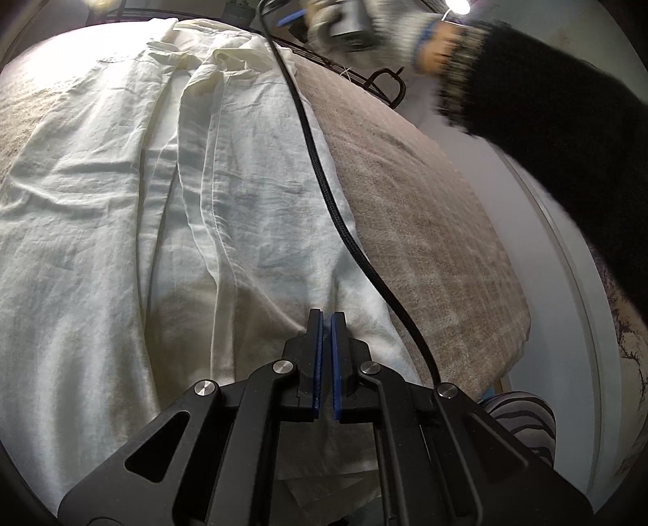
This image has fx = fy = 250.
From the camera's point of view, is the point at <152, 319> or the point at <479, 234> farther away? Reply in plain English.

I think the point at <479, 234>.

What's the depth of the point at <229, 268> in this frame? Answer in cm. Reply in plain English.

About 10.0 cm from the camera.

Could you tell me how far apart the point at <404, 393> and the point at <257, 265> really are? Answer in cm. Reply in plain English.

That's roughly 8.5 cm.

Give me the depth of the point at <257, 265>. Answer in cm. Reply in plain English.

It's roughly 11.6 cm from the lens.

